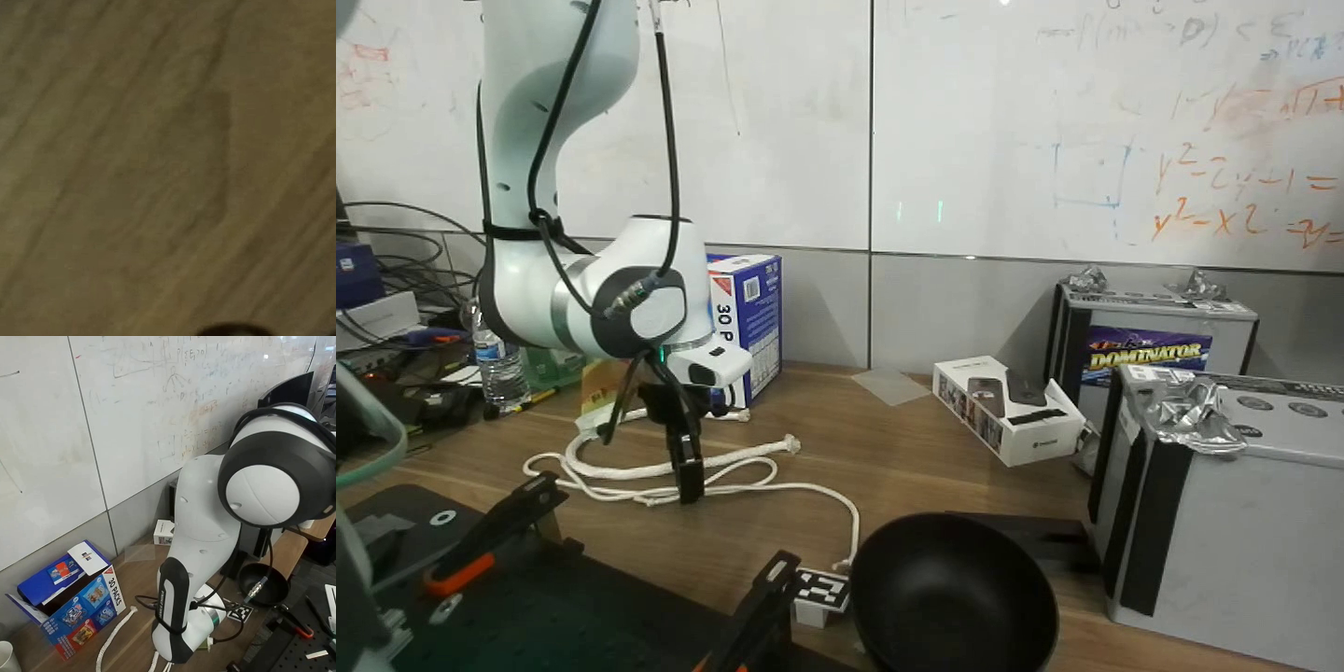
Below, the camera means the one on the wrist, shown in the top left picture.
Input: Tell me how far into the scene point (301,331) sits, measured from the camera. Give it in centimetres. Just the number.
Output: 16.6
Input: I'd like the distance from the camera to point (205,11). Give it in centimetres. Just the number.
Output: 15.3
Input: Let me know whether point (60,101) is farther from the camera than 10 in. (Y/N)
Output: N
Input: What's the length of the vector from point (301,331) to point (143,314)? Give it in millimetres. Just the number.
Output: 35
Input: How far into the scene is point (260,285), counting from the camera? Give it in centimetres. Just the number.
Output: 16.6
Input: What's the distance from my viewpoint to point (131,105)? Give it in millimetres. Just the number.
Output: 162
